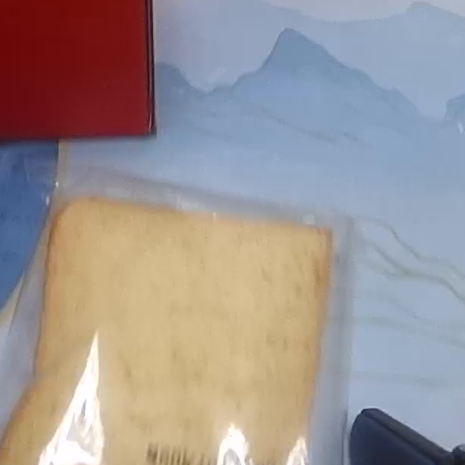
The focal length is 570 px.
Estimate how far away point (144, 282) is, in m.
0.141
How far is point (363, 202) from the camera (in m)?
0.194
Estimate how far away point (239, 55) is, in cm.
23.3
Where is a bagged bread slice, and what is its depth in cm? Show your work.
Pixel: (157, 431)
Edge pixels: (34, 374), (312, 397)
Apparent size = √((312 - 34)² + (397 - 374)²) = 279 px
Physical size ≈ 6.6 cm
Distance = focal length · physical size / apparent size = 570 · 6.6 / 279 = 13.5 cm
